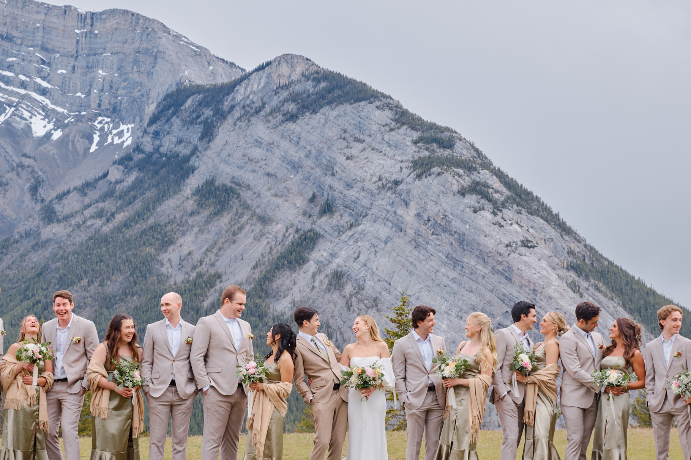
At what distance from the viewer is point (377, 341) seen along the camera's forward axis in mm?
11677

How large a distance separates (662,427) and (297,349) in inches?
222

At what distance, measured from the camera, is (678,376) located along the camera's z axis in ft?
35.4

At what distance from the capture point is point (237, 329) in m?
11.3

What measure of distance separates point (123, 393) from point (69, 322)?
57.0 inches

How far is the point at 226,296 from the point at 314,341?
154 cm

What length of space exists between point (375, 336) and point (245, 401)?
7.42ft

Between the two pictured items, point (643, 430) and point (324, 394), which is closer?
point (324, 394)

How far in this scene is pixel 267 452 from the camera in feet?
36.0

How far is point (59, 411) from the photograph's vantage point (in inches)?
444

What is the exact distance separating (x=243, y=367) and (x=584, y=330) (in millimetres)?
5229

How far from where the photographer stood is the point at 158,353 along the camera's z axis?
11.0m

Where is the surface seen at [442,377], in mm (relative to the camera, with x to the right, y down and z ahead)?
(1477, 2251, 11195)

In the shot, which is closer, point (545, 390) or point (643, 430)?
point (545, 390)

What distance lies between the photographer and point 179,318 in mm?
11124

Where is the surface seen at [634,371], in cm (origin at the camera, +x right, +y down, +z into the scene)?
(443, 217, 1122)

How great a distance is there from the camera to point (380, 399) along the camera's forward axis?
38.6 feet

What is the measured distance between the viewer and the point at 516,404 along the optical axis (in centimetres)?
1138

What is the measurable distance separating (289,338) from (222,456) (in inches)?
86.0

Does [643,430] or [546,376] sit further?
[643,430]

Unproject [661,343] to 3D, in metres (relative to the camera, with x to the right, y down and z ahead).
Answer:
(4.82, 1.73, 11.17)
